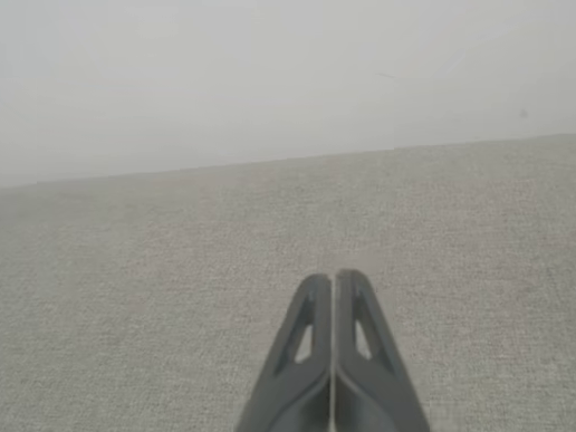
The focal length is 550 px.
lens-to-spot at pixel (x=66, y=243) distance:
420 millimetres
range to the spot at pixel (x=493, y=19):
582 millimetres
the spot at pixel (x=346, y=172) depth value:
434 millimetres
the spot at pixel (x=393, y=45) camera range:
615 millimetres
